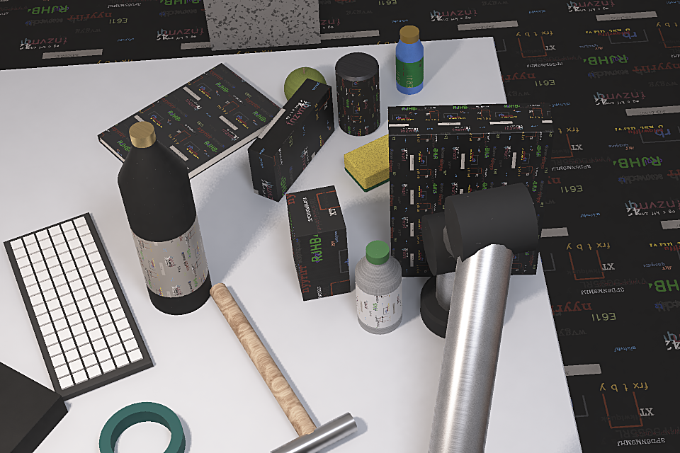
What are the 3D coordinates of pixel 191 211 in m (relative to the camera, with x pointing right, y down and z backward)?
(-0.190, -0.020, -1.468)

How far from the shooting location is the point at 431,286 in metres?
1.55

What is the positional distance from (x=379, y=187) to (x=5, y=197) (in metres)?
0.57

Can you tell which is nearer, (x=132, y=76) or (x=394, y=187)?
(x=394, y=187)

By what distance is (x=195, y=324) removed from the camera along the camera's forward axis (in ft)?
5.15

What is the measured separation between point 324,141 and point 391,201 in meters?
0.33

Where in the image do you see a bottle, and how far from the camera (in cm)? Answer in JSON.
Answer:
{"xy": [163, 224], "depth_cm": 144.1}

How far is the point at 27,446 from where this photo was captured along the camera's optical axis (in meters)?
1.43

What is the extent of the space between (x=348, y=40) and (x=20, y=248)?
1.57m

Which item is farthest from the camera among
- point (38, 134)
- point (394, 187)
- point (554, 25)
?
point (554, 25)

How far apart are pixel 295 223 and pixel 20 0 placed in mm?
2042

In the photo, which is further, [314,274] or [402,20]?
[402,20]

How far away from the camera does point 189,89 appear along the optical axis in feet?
6.13

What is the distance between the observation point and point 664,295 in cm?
244.6

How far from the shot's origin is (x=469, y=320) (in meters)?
1.24

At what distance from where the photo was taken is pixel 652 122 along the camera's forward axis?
2796 millimetres

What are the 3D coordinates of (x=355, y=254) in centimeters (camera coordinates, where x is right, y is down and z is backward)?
(2.3, 4.0, -163.8)

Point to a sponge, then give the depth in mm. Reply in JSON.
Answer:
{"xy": [369, 164], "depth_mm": 1710}

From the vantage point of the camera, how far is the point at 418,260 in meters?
1.58
